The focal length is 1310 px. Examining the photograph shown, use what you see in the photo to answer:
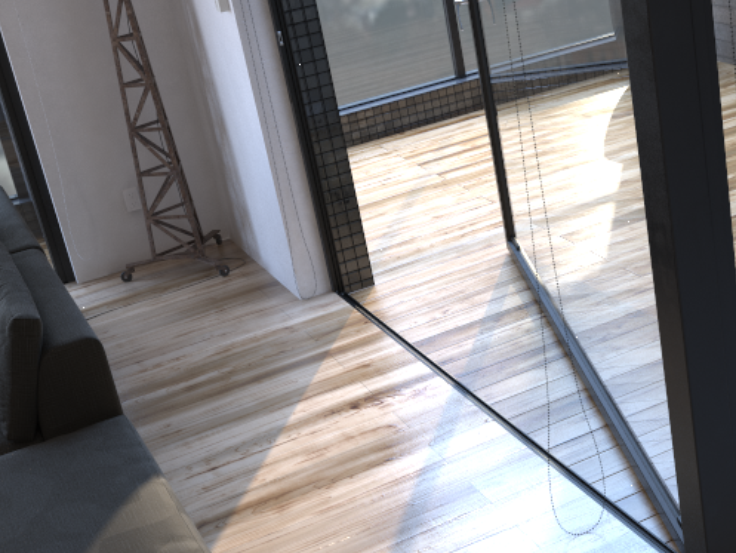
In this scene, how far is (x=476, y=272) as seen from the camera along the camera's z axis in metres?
5.24

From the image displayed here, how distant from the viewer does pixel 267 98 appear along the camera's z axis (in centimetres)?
495

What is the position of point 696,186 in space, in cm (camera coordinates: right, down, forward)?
(67, -18, 261)

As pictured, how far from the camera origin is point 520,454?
378 cm

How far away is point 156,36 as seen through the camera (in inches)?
226

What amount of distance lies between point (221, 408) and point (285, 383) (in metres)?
0.23

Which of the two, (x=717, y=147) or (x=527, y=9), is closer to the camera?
(x=717, y=147)

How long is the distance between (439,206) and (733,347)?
3.37m

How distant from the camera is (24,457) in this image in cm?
357

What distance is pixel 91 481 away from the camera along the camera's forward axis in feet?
11.0

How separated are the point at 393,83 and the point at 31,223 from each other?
237 cm

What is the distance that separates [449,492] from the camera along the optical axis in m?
3.66

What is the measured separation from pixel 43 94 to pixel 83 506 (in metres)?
2.81

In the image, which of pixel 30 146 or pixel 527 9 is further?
pixel 30 146

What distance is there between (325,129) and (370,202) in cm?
129

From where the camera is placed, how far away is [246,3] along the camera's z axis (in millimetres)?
4824

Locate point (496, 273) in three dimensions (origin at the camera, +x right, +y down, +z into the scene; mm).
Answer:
(511, -12, 5186)

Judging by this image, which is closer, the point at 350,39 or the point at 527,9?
the point at 527,9

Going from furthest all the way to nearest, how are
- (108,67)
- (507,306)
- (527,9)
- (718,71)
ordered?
(108,67) → (507,306) → (527,9) → (718,71)

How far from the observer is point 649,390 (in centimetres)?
327

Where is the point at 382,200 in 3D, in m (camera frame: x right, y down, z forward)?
(0.07, -0.36, 6.31)

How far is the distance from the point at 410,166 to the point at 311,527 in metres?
3.35

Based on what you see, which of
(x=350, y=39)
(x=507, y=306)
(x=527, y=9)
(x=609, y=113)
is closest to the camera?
(x=609, y=113)
